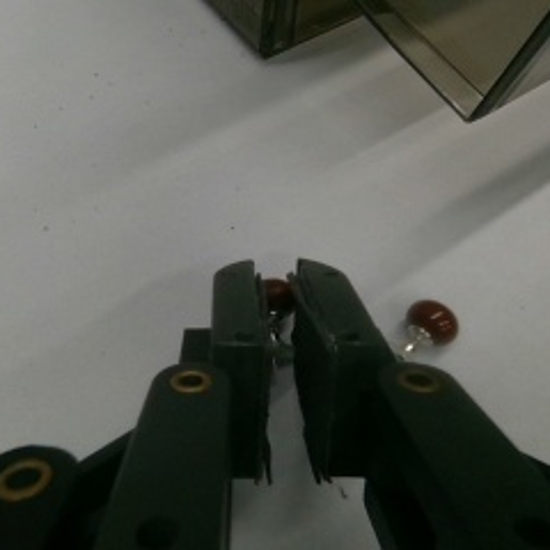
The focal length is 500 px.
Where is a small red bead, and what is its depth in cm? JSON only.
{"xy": [431, 315], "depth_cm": 10.7}
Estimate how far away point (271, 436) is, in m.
0.104
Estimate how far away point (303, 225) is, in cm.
12.8
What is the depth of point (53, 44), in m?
0.156
